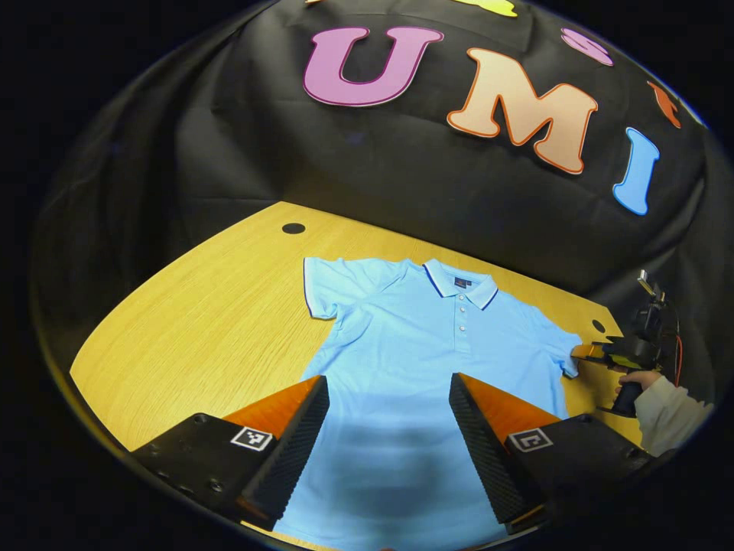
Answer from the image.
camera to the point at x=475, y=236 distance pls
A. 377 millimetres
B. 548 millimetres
B

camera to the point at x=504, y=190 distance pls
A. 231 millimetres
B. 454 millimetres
B

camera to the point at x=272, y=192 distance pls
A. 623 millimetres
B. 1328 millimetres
A

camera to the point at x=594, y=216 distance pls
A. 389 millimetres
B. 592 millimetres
A

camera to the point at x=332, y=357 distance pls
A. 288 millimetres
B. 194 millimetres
A

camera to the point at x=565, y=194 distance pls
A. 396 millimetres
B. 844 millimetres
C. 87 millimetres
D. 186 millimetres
A

